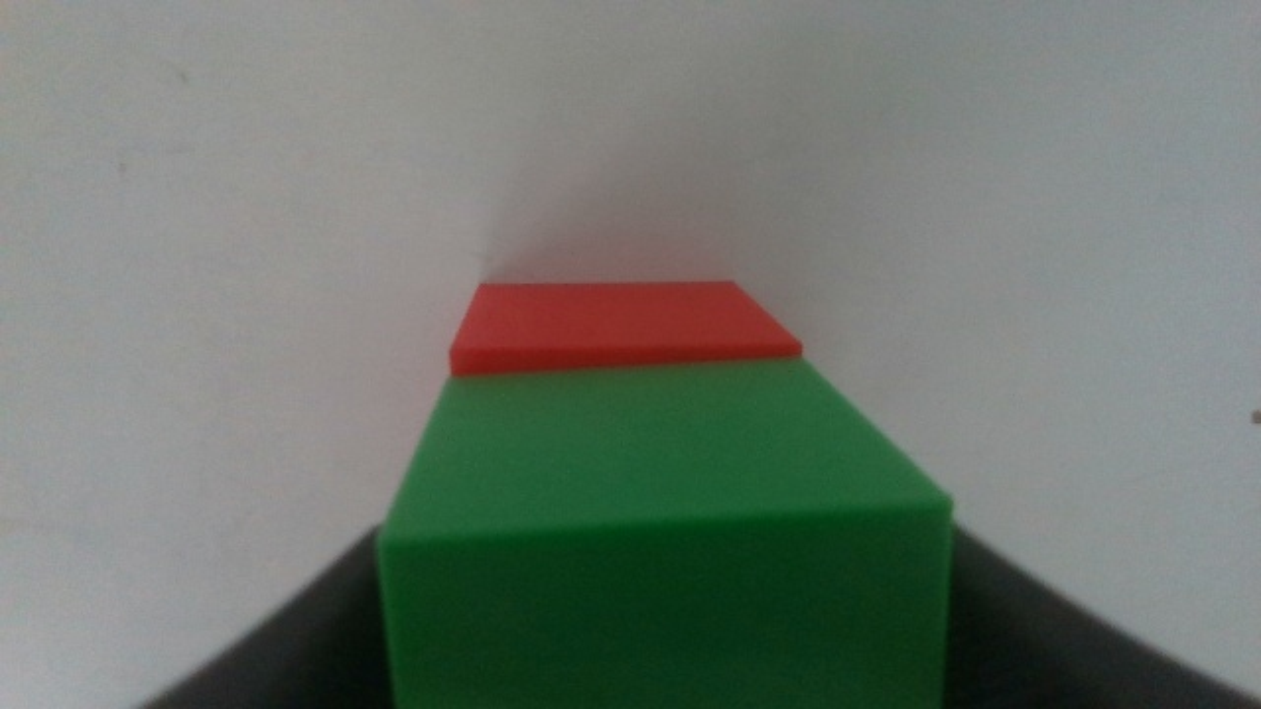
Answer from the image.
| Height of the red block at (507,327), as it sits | 0.039 meters |
